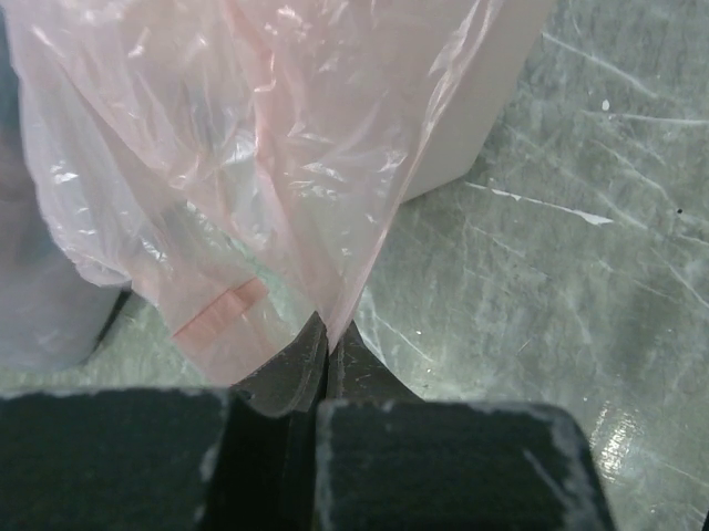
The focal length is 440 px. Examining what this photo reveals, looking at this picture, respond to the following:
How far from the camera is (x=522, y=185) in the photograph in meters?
0.331

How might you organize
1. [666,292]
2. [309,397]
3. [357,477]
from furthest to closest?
[666,292] → [309,397] → [357,477]

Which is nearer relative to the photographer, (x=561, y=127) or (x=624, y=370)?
(x=624, y=370)

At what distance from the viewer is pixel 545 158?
1.078 ft

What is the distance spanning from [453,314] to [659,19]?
0.266 m

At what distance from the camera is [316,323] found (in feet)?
0.419

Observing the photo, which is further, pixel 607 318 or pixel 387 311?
pixel 387 311

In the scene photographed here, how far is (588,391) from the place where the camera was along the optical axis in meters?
0.292

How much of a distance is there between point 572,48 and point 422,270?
8.26 inches

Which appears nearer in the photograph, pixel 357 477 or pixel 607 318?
pixel 357 477

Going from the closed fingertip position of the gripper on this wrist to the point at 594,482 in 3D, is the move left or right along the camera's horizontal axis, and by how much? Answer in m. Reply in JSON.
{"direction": "right", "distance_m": 0.023}

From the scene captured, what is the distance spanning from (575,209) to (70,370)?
51.1 centimetres

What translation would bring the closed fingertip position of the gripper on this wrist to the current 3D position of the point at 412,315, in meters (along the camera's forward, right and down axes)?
(0.194, 0.053, 0.020)

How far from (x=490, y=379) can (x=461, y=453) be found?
0.306 m

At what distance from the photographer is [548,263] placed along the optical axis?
0.315 meters

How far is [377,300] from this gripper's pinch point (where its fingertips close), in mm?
208

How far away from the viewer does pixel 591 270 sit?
0.304 meters

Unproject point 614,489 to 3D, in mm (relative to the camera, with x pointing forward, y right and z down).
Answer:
(278, 169, 143)

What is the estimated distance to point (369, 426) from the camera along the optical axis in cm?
3.3

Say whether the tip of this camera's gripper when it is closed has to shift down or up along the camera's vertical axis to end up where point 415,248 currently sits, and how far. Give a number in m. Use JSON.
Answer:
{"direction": "up", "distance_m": 0.034}

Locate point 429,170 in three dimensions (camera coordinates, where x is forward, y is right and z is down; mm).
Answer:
(322, 57, -72)

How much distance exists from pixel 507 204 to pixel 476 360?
12.1cm

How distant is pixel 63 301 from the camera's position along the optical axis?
363 millimetres

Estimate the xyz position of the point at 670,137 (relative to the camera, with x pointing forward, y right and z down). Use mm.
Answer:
(301, 223, -92)

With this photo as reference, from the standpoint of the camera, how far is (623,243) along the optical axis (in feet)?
0.985

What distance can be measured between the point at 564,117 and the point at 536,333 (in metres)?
0.166

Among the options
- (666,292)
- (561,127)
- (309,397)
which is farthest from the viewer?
(561,127)
